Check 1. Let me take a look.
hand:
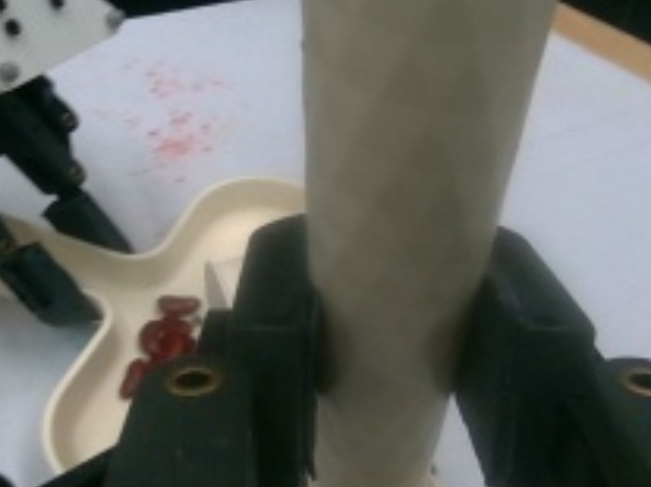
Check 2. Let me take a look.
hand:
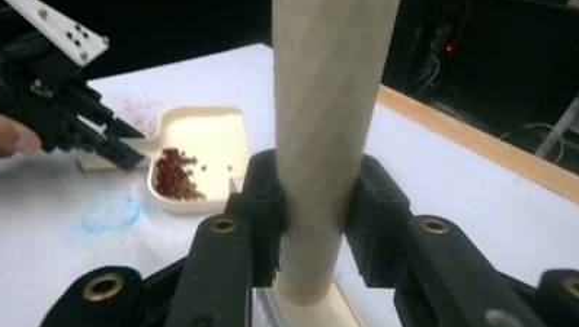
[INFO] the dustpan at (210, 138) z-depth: 384mm
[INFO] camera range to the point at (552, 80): 1366mm
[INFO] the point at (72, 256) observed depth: 252mm
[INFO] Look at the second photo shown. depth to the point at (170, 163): 334mm
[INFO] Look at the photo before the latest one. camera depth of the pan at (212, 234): 318mm
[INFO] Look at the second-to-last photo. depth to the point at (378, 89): 64mm
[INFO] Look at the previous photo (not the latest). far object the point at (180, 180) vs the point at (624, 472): the point at (180, 180)
